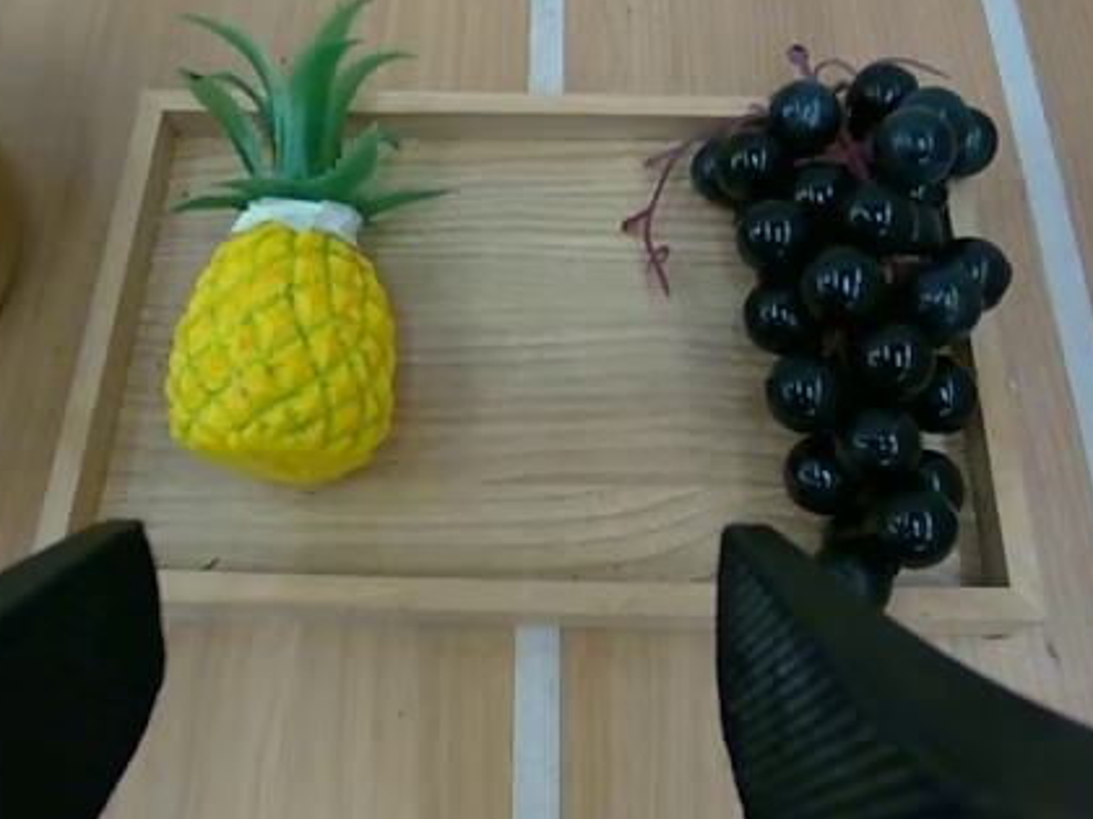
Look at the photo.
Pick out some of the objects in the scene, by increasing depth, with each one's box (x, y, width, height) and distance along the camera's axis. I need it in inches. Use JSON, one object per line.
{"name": "black grape bunch", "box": [690, 47, 322, 561], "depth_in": 9.9}
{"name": "wooden tray", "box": [36, 91, 1005, 543], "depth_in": 11.4}

